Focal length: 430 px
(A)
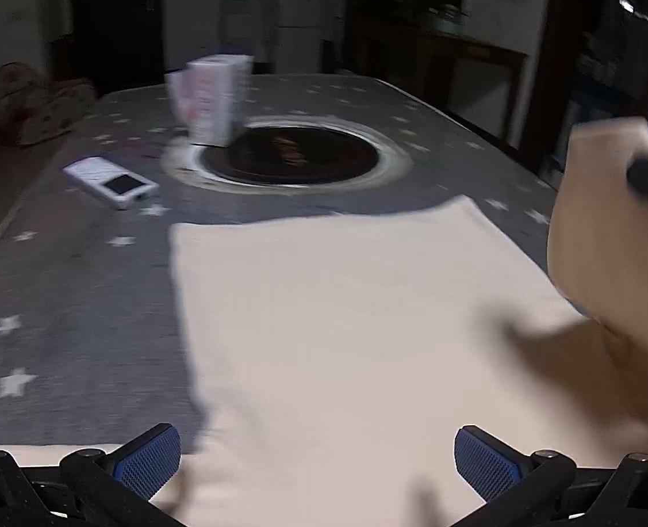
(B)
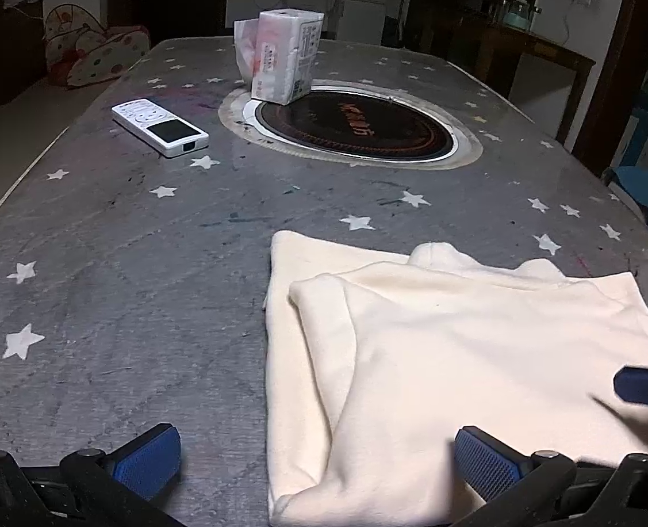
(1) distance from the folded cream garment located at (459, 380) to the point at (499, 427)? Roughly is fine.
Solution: 1 in
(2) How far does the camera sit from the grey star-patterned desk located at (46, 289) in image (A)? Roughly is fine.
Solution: 11 in
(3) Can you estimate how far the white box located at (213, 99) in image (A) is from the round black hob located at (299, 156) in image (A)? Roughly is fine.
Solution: 5 in
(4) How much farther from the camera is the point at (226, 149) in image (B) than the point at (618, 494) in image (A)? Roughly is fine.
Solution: 13 in
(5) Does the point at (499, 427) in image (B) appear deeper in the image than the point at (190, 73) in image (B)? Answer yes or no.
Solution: No
